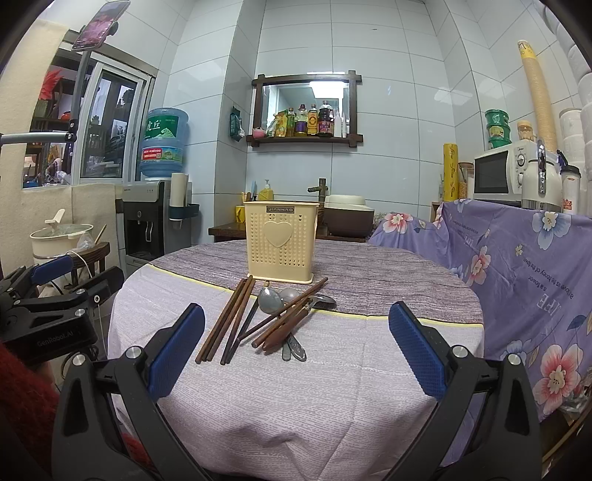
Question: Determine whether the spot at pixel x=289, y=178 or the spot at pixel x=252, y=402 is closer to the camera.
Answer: spot at pixel x=252, y=402

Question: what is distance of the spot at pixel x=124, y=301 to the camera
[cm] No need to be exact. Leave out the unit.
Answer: 29

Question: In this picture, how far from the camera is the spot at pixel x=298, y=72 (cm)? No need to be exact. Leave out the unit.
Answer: 133

